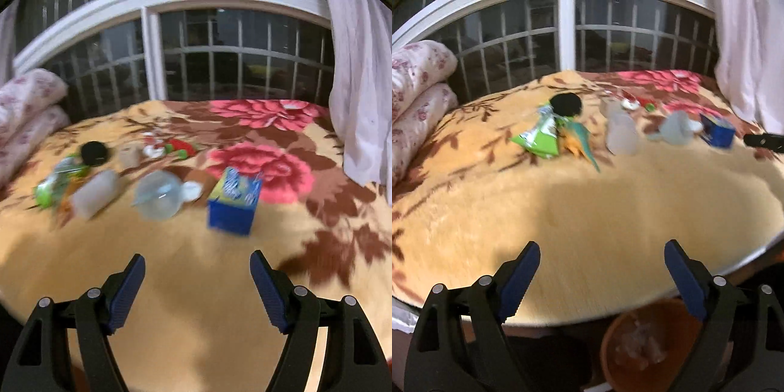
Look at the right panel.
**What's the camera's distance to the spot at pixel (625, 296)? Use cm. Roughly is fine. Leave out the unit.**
14

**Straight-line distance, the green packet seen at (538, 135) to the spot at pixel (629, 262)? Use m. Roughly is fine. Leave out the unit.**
0.20

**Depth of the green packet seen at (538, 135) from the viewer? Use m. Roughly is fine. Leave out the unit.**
0.24

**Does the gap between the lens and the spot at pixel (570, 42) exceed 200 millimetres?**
yes

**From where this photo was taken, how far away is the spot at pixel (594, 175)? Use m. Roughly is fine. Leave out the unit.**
0.22

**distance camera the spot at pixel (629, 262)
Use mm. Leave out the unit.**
142

